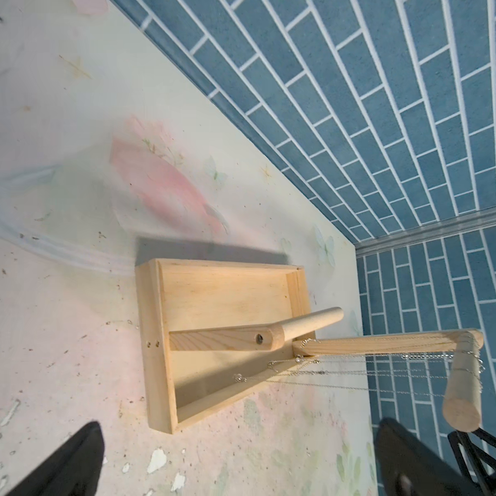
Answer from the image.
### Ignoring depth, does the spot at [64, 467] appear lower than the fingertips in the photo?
Yes.

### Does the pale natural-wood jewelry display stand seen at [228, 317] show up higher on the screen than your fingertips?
Yes.

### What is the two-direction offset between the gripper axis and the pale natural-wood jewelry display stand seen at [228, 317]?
1.6 cm left / 14.1 cm down.

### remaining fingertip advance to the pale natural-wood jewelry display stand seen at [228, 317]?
24.3 cm.

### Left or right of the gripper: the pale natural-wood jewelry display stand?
Left.

